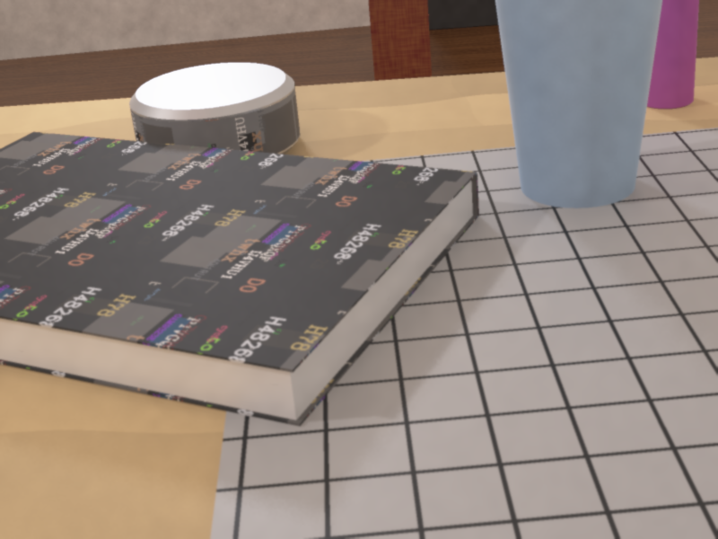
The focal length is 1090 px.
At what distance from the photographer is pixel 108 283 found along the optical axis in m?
0.395

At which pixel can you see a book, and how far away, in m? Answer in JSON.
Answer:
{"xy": [212, 265], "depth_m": 0.401}

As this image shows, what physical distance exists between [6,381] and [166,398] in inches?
2.48

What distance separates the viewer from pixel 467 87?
634 mm

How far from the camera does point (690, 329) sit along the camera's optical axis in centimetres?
37.2

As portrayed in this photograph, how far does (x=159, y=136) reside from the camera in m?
0.536

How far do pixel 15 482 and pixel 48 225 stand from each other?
0.148 metres

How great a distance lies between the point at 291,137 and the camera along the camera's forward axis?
556mm

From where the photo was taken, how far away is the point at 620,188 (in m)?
0.468

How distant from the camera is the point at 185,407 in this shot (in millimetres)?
357

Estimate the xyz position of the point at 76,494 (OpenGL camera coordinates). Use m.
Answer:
(-0.083, -0.066, -0.320)

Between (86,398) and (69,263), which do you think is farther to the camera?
(69,263)

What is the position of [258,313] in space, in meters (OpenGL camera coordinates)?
(-0.033, -0.015, -0.364)

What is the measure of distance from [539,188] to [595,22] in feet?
0.259

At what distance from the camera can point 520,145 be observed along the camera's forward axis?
1.550 feet

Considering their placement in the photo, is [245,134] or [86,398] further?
[245,134]

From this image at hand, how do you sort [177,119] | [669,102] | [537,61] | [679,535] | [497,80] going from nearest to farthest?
[679,535] → [537,61] → [177,119] → [669,102] → [497,80]

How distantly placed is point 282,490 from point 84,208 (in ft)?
0.643

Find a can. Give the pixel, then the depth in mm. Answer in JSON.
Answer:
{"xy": [219, 108], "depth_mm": 527}
